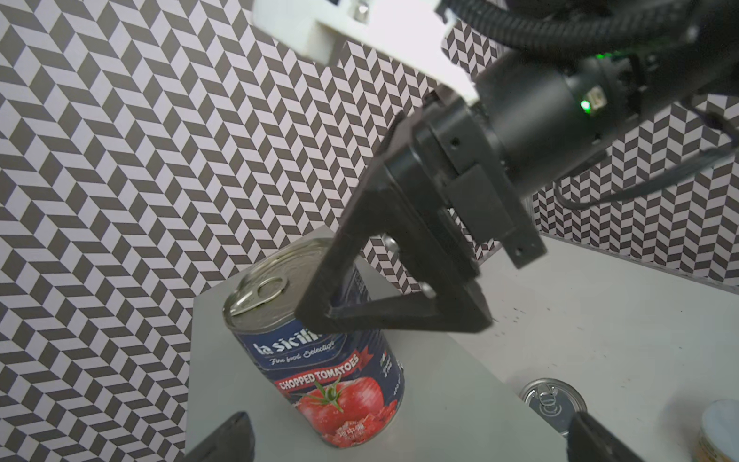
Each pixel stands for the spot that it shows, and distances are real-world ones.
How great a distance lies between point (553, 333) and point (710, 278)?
1.243ft

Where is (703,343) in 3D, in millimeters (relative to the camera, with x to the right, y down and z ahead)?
(570, 177, 465)

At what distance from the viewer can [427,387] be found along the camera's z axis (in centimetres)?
21.5

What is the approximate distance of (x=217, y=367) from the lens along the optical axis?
1.070ft

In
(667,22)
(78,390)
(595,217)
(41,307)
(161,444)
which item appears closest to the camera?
(667,22)

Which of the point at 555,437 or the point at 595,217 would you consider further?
the point at 595,217

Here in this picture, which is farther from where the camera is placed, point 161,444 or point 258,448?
point 161,444

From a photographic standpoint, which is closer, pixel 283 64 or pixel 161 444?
pixel 283 64

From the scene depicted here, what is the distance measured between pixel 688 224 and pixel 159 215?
99.7 cm

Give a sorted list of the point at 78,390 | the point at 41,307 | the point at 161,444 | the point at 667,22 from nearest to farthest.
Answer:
the point at 667,22 < the point at 41,307 < the point at 78,390 < the point at 161,444

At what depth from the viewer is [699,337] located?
0.474m

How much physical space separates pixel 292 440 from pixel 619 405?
1.696 ft

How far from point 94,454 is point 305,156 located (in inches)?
23.00

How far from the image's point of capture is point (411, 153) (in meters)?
0.108

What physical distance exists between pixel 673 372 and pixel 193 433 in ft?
2.189

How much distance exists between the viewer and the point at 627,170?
2.150ft

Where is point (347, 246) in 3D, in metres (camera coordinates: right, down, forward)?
(-0.007, 0.006, 0.128)

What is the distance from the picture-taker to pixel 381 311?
13.8 cm

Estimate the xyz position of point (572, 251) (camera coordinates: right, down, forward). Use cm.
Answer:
(52.8, 4.9, 75.8)

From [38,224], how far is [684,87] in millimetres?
660

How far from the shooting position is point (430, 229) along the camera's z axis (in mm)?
116

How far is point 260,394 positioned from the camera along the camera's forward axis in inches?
10.76

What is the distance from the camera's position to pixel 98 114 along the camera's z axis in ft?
1.551
